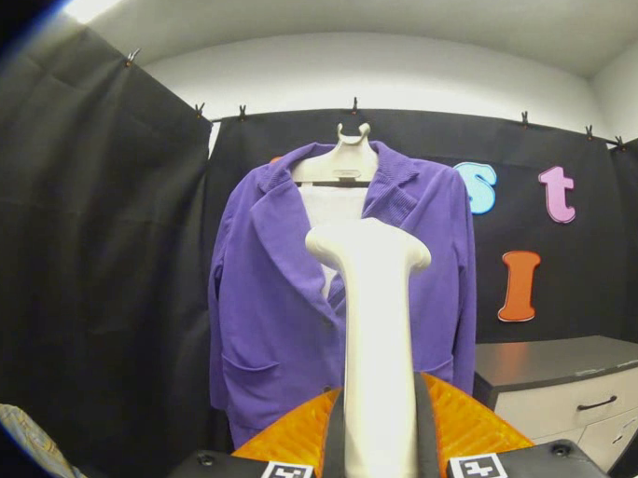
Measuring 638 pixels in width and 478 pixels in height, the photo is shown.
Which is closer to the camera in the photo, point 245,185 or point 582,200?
point 245,185

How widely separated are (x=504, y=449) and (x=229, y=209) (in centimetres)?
57.3

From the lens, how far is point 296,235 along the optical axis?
500 mm

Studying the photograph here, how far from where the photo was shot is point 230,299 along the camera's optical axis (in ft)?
1.603

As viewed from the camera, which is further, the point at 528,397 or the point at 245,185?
the point at 245,185

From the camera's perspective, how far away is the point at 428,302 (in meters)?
0.435

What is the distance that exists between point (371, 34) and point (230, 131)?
1.626 meters

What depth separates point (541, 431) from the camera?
0.348m

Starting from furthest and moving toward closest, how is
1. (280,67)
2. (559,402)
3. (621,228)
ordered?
(280,67) > (621,228) > (559,402)

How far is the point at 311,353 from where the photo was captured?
1.449ft

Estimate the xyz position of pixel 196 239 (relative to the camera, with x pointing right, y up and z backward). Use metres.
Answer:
(-0.564, 0.009, -1.317)

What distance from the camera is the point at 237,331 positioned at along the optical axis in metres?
0.473

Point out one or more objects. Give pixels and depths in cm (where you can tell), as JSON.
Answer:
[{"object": "pale hanger", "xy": [339, 163]}, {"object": "white garment steamer", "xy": [374, 351], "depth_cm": 11.8}, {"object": "low cabinet", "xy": [572, 379], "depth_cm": 35.4}, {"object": "purple jacket", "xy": [264, 305], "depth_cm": 48.3}]

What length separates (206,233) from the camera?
1.362 m

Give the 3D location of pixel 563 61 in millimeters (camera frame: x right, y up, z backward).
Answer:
(1939, 1888, -1537)

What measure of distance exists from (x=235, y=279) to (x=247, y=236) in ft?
0.284

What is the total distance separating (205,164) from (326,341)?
1329mm

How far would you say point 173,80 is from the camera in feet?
7.257
